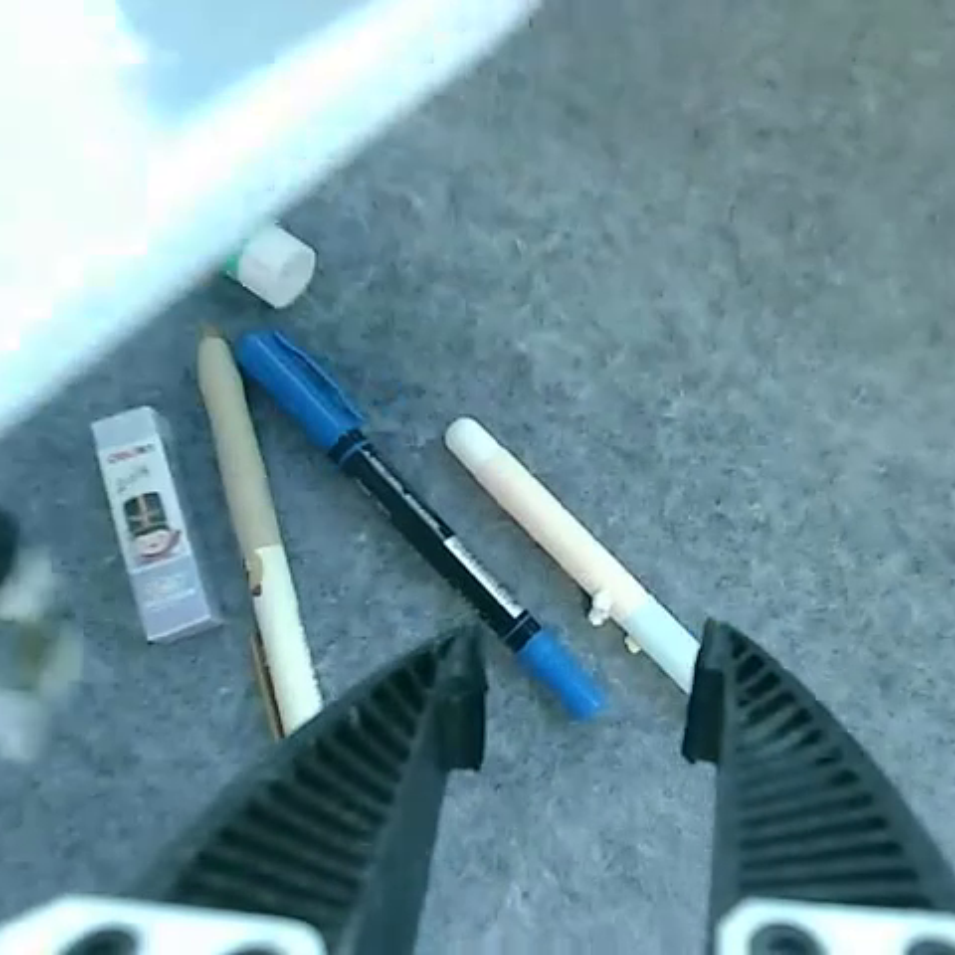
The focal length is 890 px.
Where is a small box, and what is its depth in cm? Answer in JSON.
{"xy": [168, 585], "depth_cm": 22.5}
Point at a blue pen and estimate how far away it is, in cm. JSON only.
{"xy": [271, 359], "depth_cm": 25.3}
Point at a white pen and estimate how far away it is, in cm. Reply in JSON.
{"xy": [619, 597], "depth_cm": 24.2}
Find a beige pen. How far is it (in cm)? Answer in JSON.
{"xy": [287, 665], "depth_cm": 23.1}
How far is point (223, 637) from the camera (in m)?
0.237
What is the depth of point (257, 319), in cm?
26.2
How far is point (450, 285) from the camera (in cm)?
27.2
